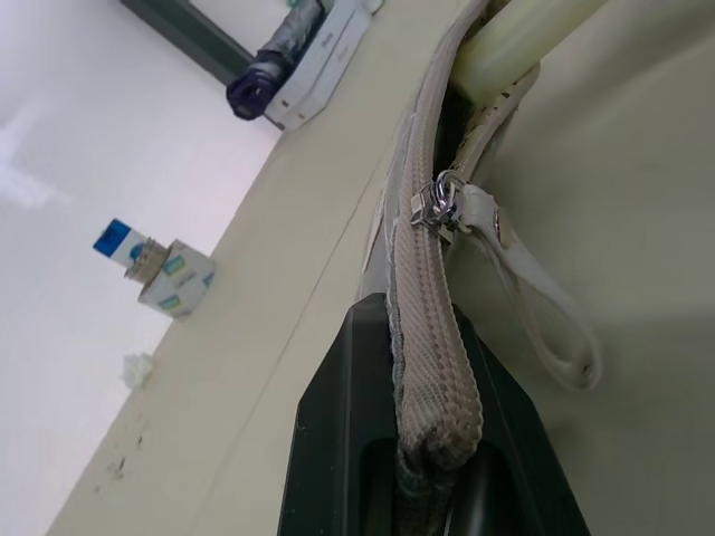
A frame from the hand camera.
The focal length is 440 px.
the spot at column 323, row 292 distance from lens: 0.287 metres.
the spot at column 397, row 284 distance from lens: 0.070 metres.
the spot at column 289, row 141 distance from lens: 0.615 metres.
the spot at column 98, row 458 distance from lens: 0.539 metres.
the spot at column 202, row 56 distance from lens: 0.886 metres.
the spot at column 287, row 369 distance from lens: 0.269 metres.
